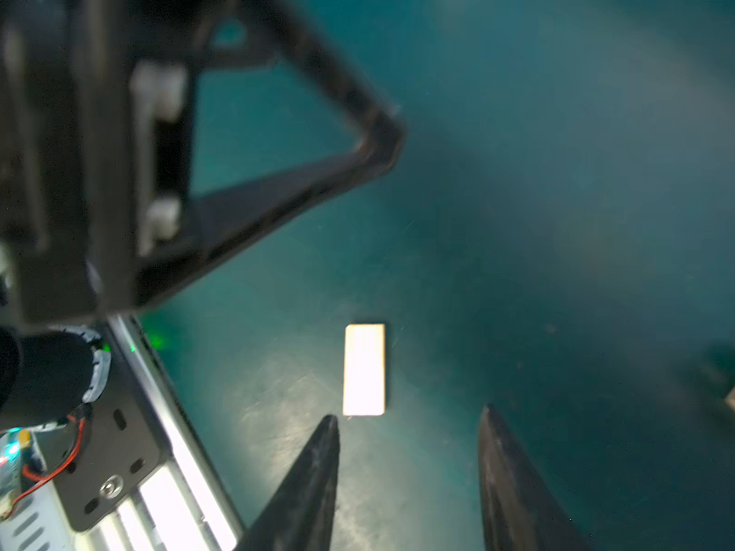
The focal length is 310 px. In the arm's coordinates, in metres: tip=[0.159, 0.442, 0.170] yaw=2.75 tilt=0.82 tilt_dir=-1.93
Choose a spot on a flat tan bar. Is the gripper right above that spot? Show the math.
Flat tan bar: at (364, 370)
Where the gripper would land: (398, 396)
Gap right in the picture ≈ -0.025 m
Gap up in the picture ≈ 0.018 m
Picture right, in the arm's axes = (cos(yaw), sin(yaw)) = (cos(2.75), sin(2.75)) = (-0.924, 0.382)
Picture up, in the arm's axes = (-sin(yaw), cos(yaw)) = (-0.382, -0.924)
Move = gap right × picture right + gap up × picture up = -0.025 × (-0.924, 0.382) + 0.018 × (-0.382, -0.924) = (0.016, -0.026) m
Goal = tip + move = (0.159, 0.442) + (0.016, -0.026) = (0.175, 0.416) m
Length of the move = √(0.016² + (-0.026)²) = 0.031 m
Lined up (within 0.02 m)? 0.031 ≥ 0.02, so no
